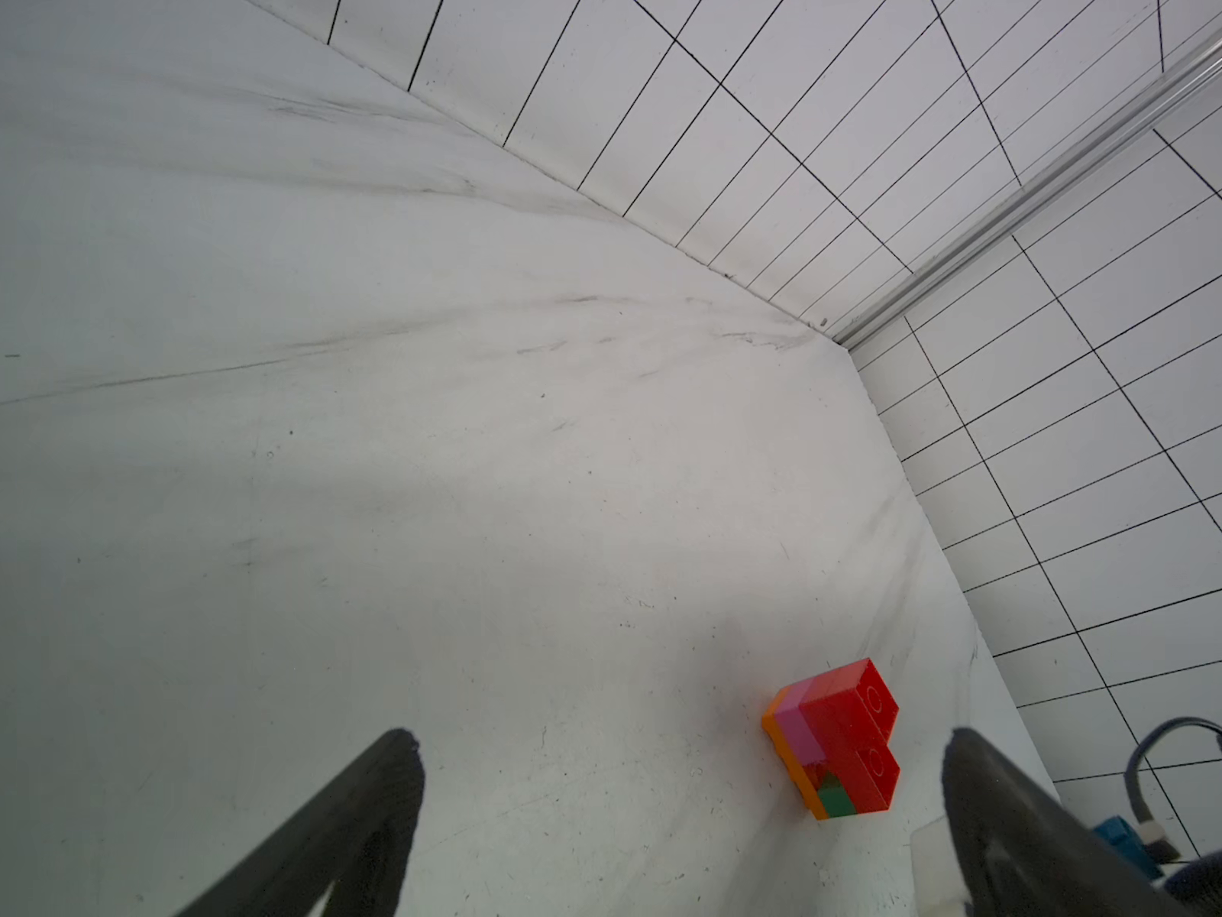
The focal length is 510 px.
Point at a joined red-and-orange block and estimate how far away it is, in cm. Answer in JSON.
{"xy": [840, 737], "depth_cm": 28.3}
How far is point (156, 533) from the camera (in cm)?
16.7
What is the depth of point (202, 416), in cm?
19.0
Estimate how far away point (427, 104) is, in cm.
39.9
